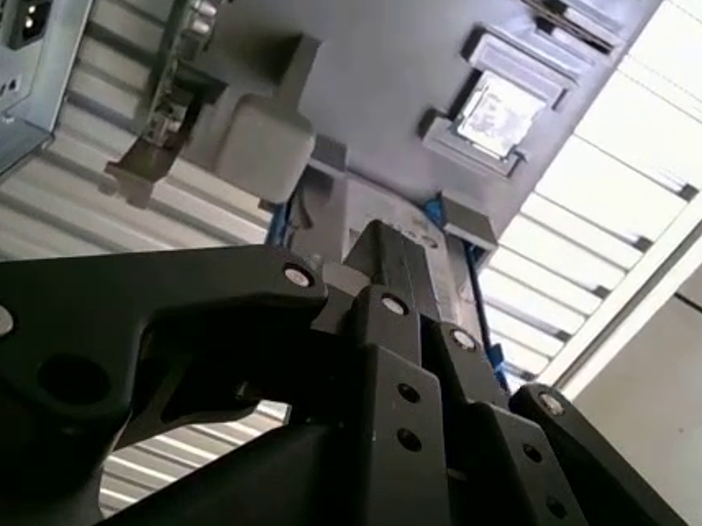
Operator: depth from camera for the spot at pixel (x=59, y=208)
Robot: Approximately 38.9cm.
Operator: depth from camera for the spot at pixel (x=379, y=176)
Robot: Approximately 36.7cm.
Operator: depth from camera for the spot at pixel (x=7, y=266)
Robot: Approximately 7.9cm.
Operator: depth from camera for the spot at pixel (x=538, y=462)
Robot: Approximately 8.9cm.
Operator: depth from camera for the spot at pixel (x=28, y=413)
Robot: Approximately 6.3cm.
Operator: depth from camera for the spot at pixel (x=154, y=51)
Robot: Approximately 34.4cm.
